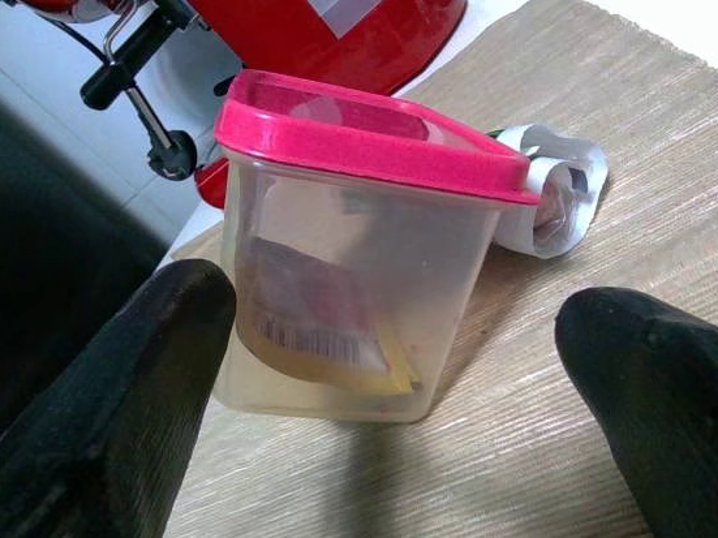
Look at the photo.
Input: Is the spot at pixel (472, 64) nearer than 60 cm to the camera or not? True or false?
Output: true
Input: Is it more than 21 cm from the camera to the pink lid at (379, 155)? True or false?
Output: false
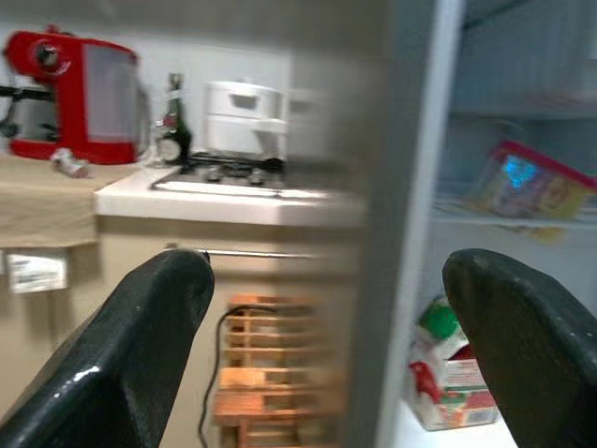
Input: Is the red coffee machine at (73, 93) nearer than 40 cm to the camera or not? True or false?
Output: false
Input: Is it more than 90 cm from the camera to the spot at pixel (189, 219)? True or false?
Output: false
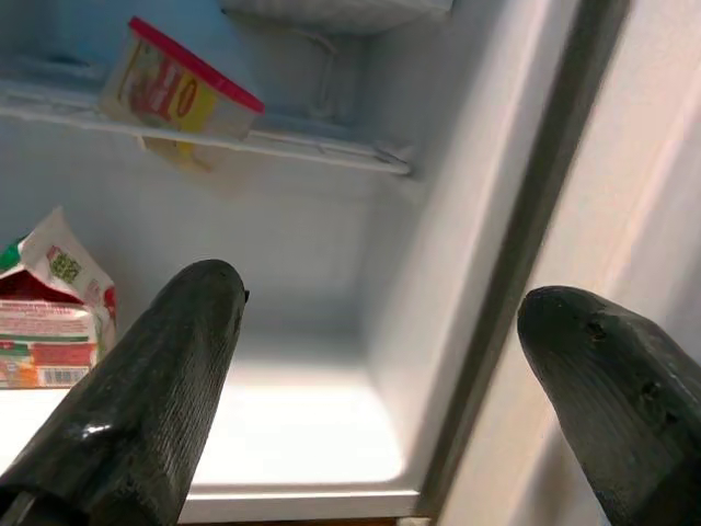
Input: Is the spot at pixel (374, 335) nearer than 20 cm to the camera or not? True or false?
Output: false
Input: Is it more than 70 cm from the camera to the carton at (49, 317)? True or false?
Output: false
